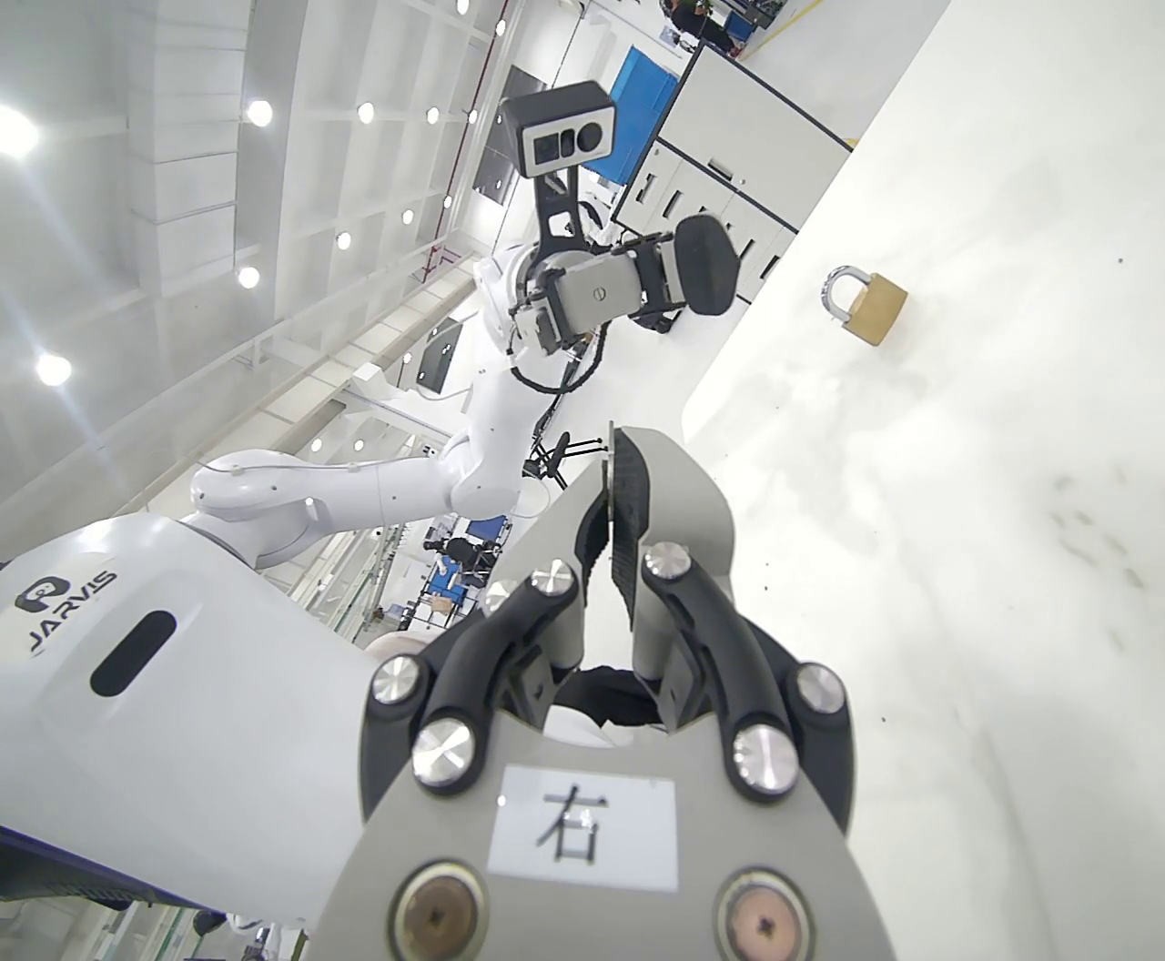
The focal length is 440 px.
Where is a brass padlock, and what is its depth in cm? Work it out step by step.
Pixel: (876, 308)
Edges: (844, 325), (876, 274)
Span in pixels = sqrt((876 - 844)^2 + (325 - 274)^2) = 60 px
Physical span: about 4.3 cm
Distance = focal length * physical span / span in pixels = 440 * 4.3 / 60 = 31.5 cm
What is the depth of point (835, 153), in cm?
163.4
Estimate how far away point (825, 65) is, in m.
2.579
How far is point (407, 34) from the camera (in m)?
3.743
